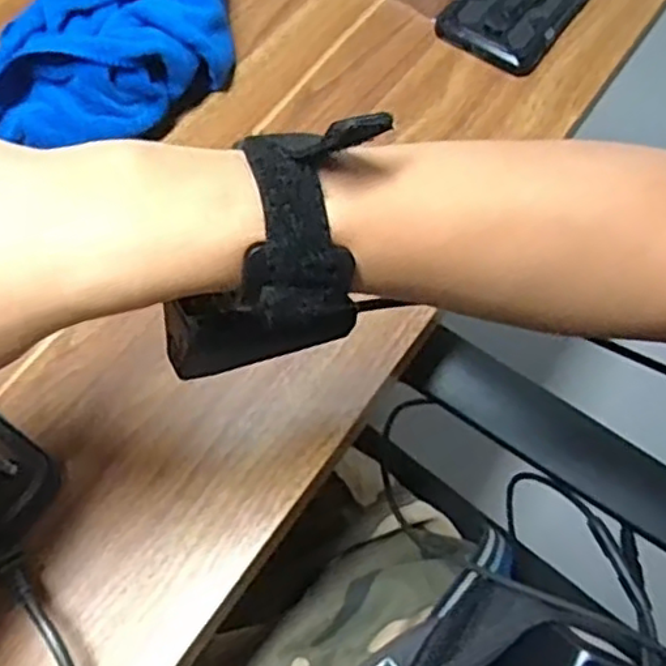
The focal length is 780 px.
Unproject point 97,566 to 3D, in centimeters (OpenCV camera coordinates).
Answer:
(-12.1, 11.9, 41.9)

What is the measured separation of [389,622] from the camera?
53.7 cm

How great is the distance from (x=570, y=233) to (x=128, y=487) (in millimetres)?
283

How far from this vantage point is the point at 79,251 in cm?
22.8

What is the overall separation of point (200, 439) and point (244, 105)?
23.9 centimetres

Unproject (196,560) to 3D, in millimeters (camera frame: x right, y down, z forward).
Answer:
(-70, 116, 419)

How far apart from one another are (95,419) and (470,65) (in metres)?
0.352

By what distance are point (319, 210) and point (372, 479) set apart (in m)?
0.408

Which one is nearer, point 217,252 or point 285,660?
point 217,252

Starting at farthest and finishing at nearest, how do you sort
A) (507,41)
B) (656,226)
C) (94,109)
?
1. (507,41)
2. (94,109)
3. (656,226)

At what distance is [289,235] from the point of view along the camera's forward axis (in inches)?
9.30

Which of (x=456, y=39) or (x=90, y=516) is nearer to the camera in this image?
(x=90, y=516)

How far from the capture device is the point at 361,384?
454 millimetres

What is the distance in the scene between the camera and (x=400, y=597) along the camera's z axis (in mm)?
549

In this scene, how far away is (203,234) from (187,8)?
0.331m

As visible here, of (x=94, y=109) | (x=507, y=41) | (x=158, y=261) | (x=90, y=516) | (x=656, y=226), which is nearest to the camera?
(x=158, y=261)

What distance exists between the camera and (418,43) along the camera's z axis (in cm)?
56.2

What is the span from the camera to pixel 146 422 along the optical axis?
45.1cm

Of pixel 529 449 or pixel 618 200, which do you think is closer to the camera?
pixel 618 200

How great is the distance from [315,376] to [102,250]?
0.793 feet

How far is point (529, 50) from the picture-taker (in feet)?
1.808

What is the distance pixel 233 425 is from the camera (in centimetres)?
44.6

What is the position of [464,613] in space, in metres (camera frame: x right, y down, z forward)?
(0.085, 0.179, 0.524)
